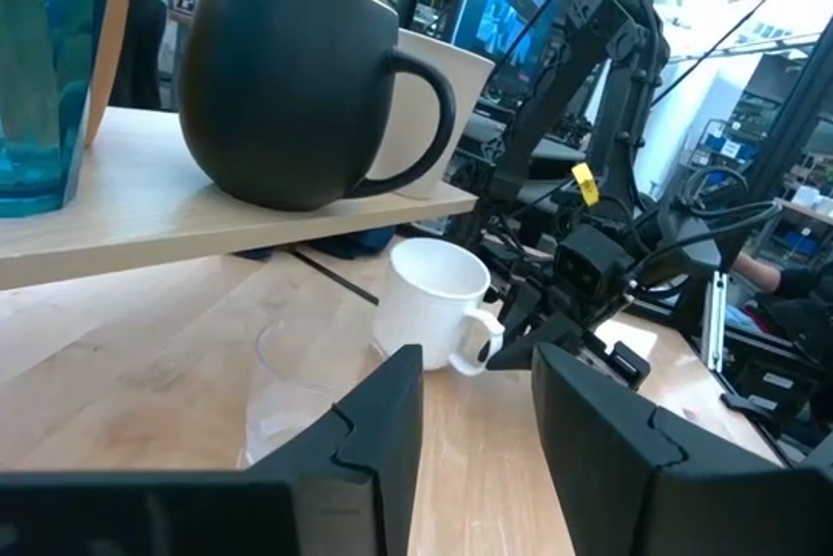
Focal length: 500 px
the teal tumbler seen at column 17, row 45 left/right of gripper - left
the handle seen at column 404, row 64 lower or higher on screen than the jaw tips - higher
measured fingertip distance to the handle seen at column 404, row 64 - 18.4 centimetres
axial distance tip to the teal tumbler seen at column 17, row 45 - 7.5 centimetres
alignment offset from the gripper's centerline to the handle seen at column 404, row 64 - left 2.5 centimetres, up 7.3 centimetres
